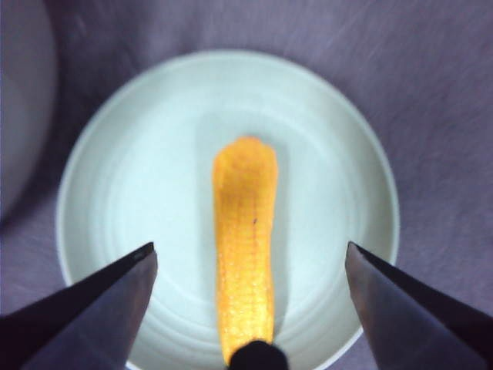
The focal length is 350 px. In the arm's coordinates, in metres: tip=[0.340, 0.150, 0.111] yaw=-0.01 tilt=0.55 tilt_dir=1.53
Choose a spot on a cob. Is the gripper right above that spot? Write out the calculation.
Cob: pixel (245, 243)
Going straight down, the gripper lands at: (249, 249)
Offset right in the picture ≈ -0.002 m
Offset up in the picture ≈ 0.004 m
Picture right, in the arm's axes = (cos(yaw), sin(yaw)) = (cos(-0.01), sin(-0.01)) = (1.000, -0.010)
Picture up, in the arm's axes = (-sin(yaw), cos(yaw)) = (0.010, 1.000)
Move = offset right · picture right + offset up · picture up = -0.002 · (1.000, -0.010) + 0.004 · (0.010, 1.000) = (-0.002, 0.004) m
Goal = tip + move = (0.340, 0.150) + (-0.002, 0.004) = (0.338, 0.154) m
Length of the move = √((-0.002)² + 0.004²) = 0.004 m
Lined up (within 0.02 m)? 0.004 < 0.02, so yes
